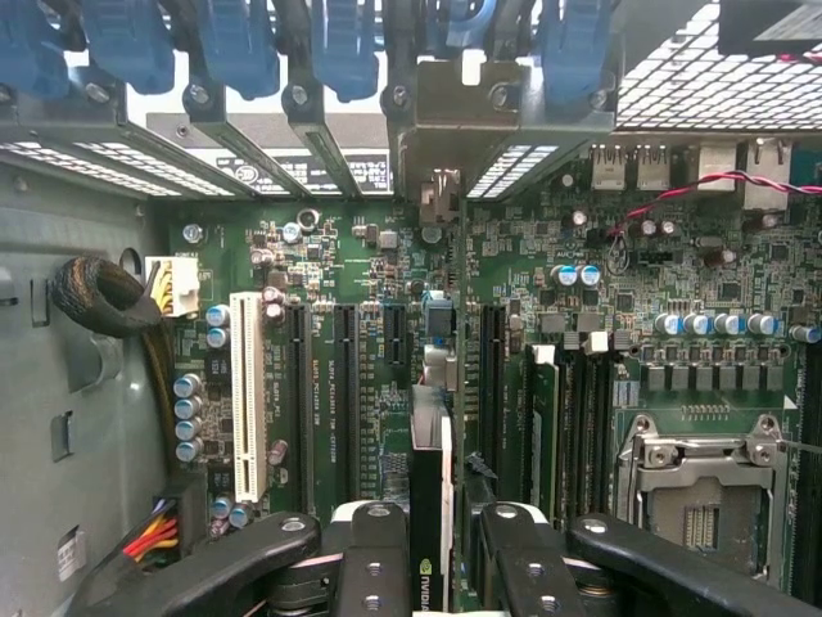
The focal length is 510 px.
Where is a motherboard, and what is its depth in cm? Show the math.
Position in the image: (618, 373)
Endpoints: (175, 325), (803, 383)
Size in pixels = sqrt((803 - 175)^2 + (383 - 325)^2) = 631 px
Physical size ≈ 27.3 cm
Depth = focal length * physical size / size in pixels = 510 * 27.3 / 631 = 22.1 cm
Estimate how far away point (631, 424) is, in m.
0.22
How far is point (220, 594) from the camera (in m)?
0.08
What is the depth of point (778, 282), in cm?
21.6
